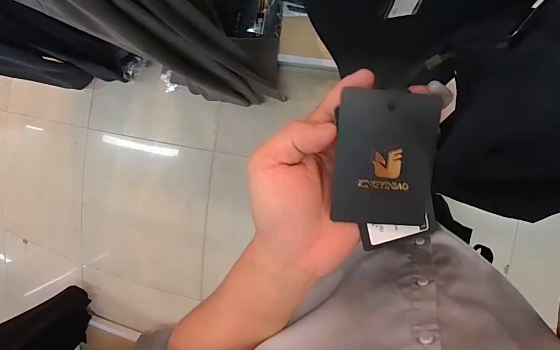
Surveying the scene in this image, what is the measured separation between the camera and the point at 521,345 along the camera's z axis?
0.231 m

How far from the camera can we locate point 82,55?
3.623 ft

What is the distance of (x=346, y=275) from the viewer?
336 millimetres

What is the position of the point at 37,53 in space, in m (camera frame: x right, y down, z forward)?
(-0.843, -0.373, 1.022)

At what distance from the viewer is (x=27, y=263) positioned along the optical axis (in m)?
2.254

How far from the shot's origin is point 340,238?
23.3 cm

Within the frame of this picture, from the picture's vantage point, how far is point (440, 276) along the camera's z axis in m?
0.319

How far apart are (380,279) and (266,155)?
18.1cm

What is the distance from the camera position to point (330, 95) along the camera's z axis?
8.74 inches

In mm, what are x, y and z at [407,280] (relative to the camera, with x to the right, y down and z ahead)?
(114, 99, 319)

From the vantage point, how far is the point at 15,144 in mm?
1630

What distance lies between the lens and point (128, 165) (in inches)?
56.82

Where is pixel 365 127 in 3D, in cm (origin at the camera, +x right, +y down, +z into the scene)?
(5.0, -2.8, 21.4)
